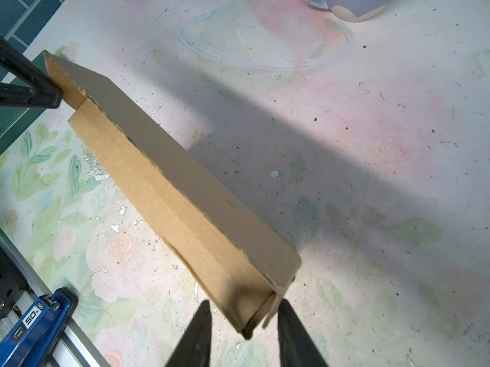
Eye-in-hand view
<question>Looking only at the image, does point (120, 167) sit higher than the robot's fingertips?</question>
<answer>yes</answer>
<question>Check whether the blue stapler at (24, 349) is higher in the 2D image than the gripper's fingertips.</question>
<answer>no</answer>
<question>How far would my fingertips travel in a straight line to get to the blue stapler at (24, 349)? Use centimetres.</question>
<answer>about 33.0 cm</answer>
